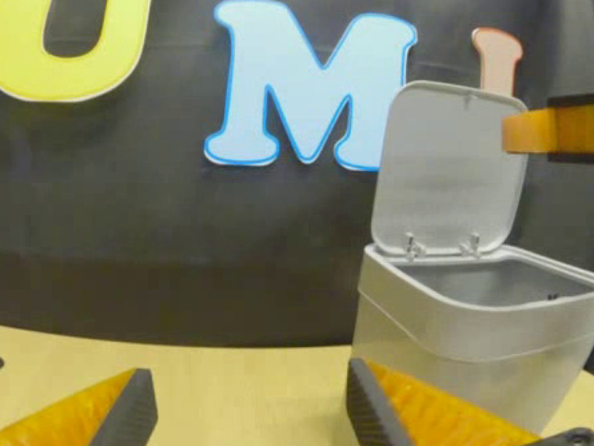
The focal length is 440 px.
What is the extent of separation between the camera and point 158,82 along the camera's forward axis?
0.647m

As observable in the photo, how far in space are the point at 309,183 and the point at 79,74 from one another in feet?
1.506

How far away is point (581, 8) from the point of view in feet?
2.559

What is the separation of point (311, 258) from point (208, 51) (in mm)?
468

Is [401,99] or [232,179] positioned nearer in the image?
[401,99]

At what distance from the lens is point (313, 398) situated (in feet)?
2.056

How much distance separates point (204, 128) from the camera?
69.1 cm

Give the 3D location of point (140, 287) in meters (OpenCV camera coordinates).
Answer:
(-0.272, 0.135, 0.710)

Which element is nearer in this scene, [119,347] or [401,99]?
[401,99]

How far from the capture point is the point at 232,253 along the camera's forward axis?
75.1cm

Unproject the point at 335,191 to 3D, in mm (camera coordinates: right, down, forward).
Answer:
(73, -66, 795)

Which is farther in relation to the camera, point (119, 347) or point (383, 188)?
point (119, 347)

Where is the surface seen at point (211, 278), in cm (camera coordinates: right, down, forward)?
(-15.1, 11.5, 74.8)

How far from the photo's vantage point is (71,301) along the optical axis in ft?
2.219

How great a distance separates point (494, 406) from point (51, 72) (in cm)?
77.7

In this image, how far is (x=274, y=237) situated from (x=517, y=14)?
31.83 inches

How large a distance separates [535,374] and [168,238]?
0.598 m

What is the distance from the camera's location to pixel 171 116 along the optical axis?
66.8 centimetres

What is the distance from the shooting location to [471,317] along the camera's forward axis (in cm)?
29.8

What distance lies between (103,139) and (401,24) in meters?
0.629

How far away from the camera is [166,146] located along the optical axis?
2.214 ft
